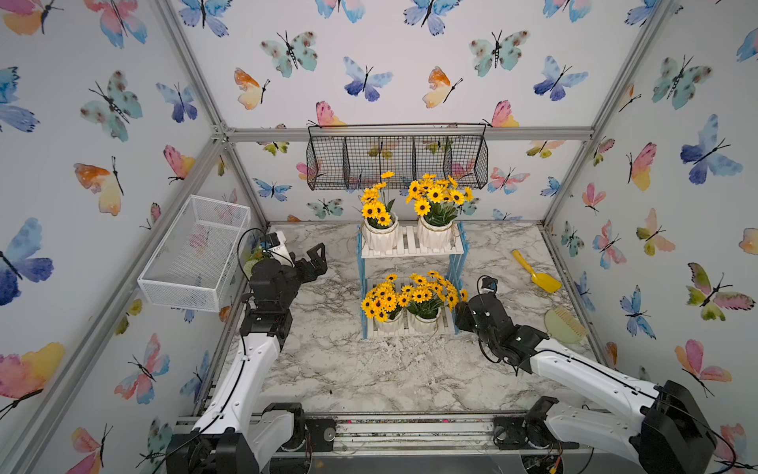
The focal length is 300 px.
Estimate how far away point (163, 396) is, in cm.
70.9
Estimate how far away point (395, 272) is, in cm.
107.9
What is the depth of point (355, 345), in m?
0.907
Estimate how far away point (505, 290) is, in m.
1.035
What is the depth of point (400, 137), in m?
0.948
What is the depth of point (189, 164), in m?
0.831
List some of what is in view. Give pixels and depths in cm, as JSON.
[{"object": "blue white two-tier shelf", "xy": [409, 288], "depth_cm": 82.6}, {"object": "yellow plastic scoop", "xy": [542, 279], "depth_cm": 105.8}]
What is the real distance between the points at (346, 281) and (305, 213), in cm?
38.5
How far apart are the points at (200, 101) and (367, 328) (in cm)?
82.0
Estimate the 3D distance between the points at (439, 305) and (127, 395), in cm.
75.5
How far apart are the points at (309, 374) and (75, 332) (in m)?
0.506
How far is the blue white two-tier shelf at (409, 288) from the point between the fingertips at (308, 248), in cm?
29.3
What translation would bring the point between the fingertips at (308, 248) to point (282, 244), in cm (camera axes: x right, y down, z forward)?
-3.0, -0.8, -10.6
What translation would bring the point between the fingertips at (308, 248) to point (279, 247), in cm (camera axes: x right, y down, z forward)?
-3.7, -0.1, -10.6
